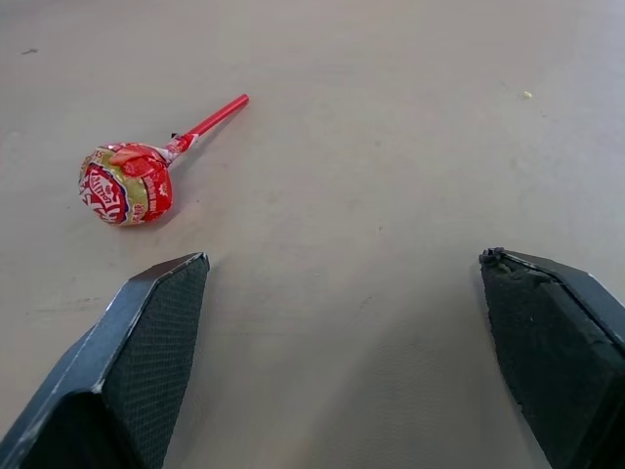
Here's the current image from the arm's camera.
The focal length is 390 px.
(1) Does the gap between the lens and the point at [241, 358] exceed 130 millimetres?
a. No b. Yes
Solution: a
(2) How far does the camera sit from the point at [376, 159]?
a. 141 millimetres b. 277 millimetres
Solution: a
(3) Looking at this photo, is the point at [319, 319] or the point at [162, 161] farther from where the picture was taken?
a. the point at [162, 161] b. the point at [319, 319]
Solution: a
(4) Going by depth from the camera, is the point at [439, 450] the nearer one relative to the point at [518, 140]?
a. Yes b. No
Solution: a
